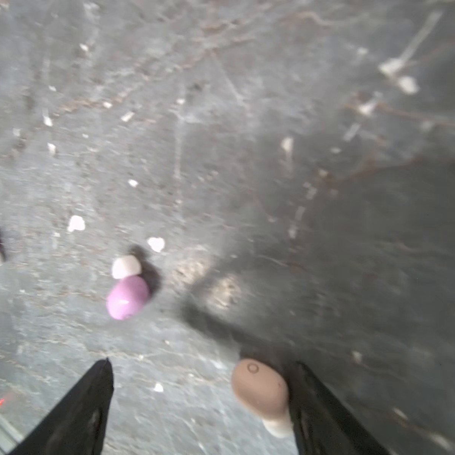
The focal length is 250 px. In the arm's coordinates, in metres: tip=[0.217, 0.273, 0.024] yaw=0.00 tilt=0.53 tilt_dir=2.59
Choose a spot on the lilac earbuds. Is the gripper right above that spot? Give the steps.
Lilac earbuds: at (127, 297)
Going straight down, the gripper lands at: (221, 348)
Gap right in the picture ~ -0.039 m
Gap up in the picture ~ 0.019 m
Picture right, in the arm's axes = (cos(yaw), sin(yaw)) = (cos(0.00), sin(0.00)) = (1.000, 0.000)
Picture up, in the arm's axes = (-sin(yaw), cos(yaw)) = (0.000, 1.000)
Move = gap right * picture right + gap up * picture up = -0.039 * (1.000, 0.000) + 0.019 * (0.000, 1.000) = (-0.039, 0.019) m
Goal = tip + move = (0.217, 0.273) + (-0.039, 0.019) = (0.178, 0.292) m
Distance to move = sqrt((-0.039)**2 + 0.019**2) = 0.043 m
Lined up (within 0.02 m)? 0.043 >= 0.02, so no
